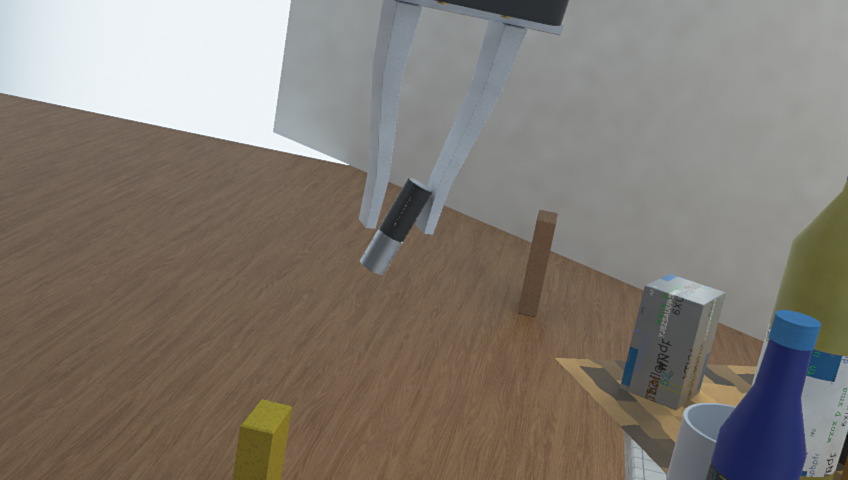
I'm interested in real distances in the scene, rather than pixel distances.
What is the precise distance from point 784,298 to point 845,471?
0.22 meters

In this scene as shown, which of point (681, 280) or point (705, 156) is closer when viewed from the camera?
point (681, 280)

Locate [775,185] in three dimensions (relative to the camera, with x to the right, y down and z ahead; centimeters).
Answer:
(128.0, -19.8, 393.2)

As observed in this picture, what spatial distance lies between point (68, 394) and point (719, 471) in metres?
2.21

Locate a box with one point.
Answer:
(672, 340)

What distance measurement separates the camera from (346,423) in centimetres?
277.3

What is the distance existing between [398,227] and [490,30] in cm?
10.7

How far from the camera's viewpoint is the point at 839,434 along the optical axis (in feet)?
3.08

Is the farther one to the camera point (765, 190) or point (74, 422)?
point (765, 190)

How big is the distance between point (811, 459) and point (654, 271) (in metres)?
3.44

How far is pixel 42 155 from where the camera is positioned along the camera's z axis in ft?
15.62

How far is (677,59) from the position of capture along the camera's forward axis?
4187 mm

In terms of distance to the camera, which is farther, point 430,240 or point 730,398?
point 430,240

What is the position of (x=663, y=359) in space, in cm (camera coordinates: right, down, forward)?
(25.2, 12.6, 113.7)

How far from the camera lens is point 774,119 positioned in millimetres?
3916

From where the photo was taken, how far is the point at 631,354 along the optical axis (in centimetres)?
115.7

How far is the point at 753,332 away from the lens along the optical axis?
4037 mm

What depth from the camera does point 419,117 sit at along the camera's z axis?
5.23 meters
